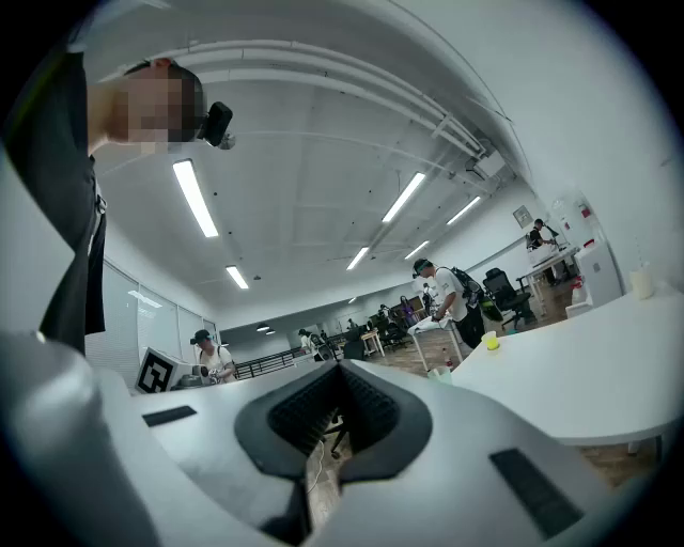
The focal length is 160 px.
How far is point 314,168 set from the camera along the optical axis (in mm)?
2386

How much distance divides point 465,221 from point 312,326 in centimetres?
630.1

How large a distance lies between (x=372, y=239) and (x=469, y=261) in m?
3.526

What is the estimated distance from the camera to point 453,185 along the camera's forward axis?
346.4 cm

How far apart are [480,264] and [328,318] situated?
5.498 meters

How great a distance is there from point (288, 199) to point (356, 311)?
416.6cm

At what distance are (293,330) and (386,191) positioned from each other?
479.1cm

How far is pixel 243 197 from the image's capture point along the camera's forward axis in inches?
92.95

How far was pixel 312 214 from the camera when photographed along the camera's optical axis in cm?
336.3

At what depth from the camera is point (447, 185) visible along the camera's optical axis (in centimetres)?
341.1

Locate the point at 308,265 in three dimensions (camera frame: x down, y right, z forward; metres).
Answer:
(-0.442, -1.148, 5.291)

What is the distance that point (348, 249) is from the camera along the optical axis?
516.4 centimetres

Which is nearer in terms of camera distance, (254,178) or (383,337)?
(254,178)

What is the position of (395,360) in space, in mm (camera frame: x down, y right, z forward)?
(1950, 1266, 3504)

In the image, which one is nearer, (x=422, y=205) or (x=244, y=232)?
(x=244, y=232)

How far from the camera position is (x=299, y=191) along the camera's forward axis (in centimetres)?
272.8

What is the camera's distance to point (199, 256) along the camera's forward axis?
2978mm

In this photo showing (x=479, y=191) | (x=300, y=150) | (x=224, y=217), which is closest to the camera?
(x=300, y=150)

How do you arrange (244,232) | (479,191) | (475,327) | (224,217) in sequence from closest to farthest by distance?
(475,327) → (224,217) → (244,232) → (479,191)

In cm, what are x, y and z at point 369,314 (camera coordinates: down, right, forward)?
(128.5, 94.7, 564.7)

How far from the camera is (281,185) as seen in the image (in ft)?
8.084

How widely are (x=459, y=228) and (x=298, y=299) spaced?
600.2 cm

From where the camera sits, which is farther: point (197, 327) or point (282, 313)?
point (282, 313)
